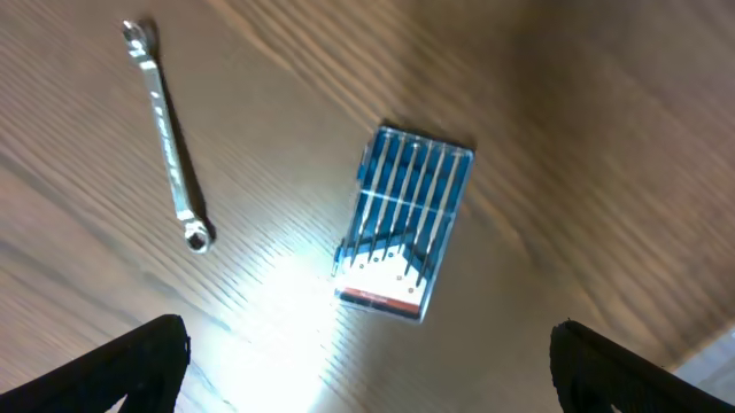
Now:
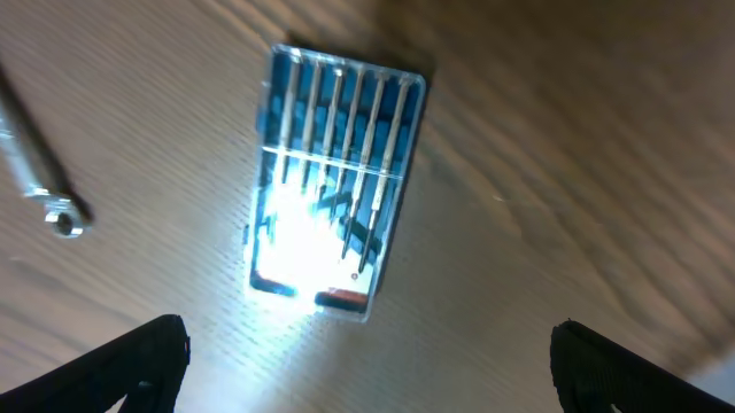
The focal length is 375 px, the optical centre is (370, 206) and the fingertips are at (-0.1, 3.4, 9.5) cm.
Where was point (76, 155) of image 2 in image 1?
[214, 190]
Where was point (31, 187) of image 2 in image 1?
[182, 212]
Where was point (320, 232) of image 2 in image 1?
[391, 254]
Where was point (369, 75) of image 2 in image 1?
[436, 148]
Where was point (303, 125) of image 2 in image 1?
[388, 178]
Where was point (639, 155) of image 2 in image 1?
[607, 208]
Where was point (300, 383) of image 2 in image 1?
[355, 385]
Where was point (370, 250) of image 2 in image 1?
[426, 269]
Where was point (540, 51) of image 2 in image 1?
[542, 140]
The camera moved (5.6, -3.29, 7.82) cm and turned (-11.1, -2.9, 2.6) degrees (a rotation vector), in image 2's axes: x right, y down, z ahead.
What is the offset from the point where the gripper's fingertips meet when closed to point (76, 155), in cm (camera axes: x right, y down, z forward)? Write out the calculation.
In image 1: (214, 190)
Lens distortion: small
Corrected for the turn = (214, 190) rotated by (11.1, 2.9, -2.6) degrees = (230, 124)
Disparity in x = 230 - 76 = 154 px
Pixels from centre = 230 - 370 = -140 px
Depth = (focal length * move right - pixels from centre * move ahead) / disparity = (375 * 5.6 - (-140) * 7.82) / 154 = (2100 - (-1094.8)) / 154 = 3194.8 / 154 = 20.7 cm
Right of the camera ~ -16.5 cm
Down from the camera ~ -2.9 cm
Offset = (right, down, depth) - fingertips = (-16.5, -2.9, 20.7) - (-0.1, 3.4, 9.5) = (-16.4, -6.3, 11.2) cm
Between the fingers? no
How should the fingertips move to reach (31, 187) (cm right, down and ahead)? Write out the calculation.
In image 1: (182, 212)
Lens distortion: small
Corrected for the turn = (182, 212) rotated by (11.1, 2.9, -2.6) degrees = (202, 147)
Disparity in x = 202 - 31 = 171 px
Pixels from centre = 202 - 370 = -168 px
Depth = (focal length * move right - pixels from centre * move ahead) / disparity = (375 * 5.6 - (-168) * 7.82) / 171 = (2100 - (-1313.76)) / 171 = 3413.76 / 171 = 20.0 cm
Right of the camera ~ -18.4 cm
Down from the camera ~ -1.0 cm
Offset = (right, down, depth) - fingertips = (-18.4, -1.0, 20.0) - (-0.1, 3.4, 9.5) = (-18.3, -4.4, 10.5) cm
Between the fingers? no
